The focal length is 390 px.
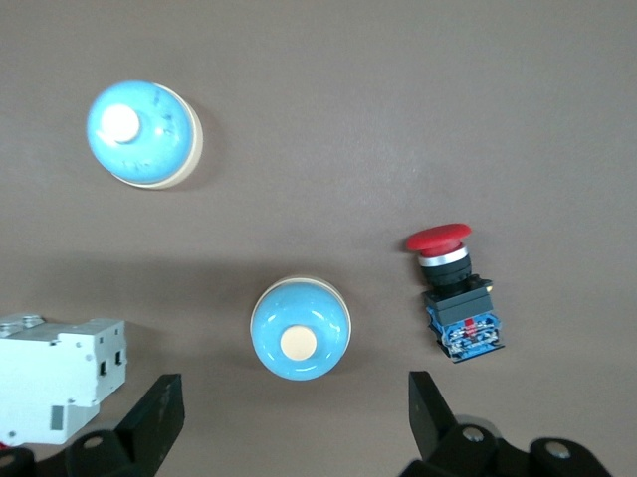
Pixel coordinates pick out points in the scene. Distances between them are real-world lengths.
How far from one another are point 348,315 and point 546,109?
18.4cm

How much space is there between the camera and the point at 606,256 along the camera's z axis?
0.825ft

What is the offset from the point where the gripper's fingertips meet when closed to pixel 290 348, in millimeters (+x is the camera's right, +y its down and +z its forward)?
(-6, 0, 49)

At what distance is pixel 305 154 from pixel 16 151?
0.186m

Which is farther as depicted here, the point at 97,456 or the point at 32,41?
the point at 32,41

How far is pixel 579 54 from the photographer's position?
244 millimetres

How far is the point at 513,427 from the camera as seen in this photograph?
25.7cm

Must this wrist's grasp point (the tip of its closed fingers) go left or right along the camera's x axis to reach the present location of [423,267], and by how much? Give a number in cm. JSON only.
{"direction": "right", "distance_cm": 7.3}

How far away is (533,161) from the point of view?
24.8 centimetres

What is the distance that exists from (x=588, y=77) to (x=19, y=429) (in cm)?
40.7

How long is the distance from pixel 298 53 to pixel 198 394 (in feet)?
0.761

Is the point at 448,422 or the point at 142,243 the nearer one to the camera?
the point at 448,422

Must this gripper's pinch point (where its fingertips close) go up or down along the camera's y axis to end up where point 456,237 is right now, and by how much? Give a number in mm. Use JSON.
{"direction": "up", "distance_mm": 61}

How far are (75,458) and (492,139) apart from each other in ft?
0.850

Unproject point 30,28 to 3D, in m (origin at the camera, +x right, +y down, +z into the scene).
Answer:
(-0.183, -0.134, 0.242)

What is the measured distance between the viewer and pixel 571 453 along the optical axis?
0.305 feet

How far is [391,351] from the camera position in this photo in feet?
0.835

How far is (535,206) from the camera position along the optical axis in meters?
0.250

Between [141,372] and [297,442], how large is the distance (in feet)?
0.373

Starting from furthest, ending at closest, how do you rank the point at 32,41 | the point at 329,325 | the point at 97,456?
the point at 32,41
the point at 329,325
the point at 97,456

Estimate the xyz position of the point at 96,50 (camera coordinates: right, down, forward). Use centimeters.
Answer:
(-14.3, -12.1, 24.3)

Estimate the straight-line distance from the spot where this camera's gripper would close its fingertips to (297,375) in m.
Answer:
0.062

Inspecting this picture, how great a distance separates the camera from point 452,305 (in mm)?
224

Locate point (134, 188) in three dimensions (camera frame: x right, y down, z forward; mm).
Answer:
(-120, -34, 248)

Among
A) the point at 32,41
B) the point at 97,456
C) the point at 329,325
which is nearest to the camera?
the point at 97,456

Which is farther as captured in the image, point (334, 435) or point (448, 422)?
point (334, 435)

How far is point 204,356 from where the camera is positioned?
0.254 metres
